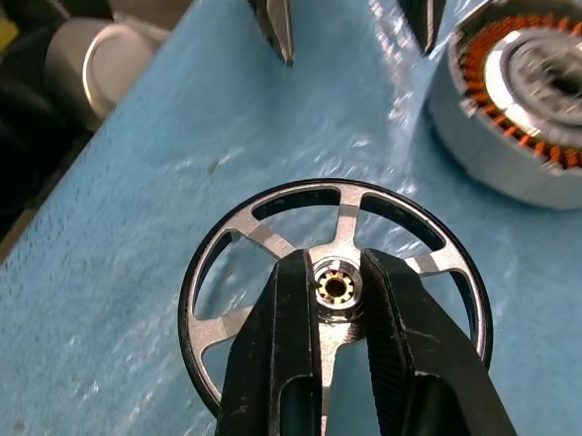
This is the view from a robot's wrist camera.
farther from camera: the surface at [519, 392] or the spoked rotor @ [246, 220]? The surface at [519, 392]
am i right that the surface at [146, 401] is further from camera than the surface at [317, 345] Yes
At what distance from the camera does the motor housing @ [533, 96] appear? About 0.149 metres
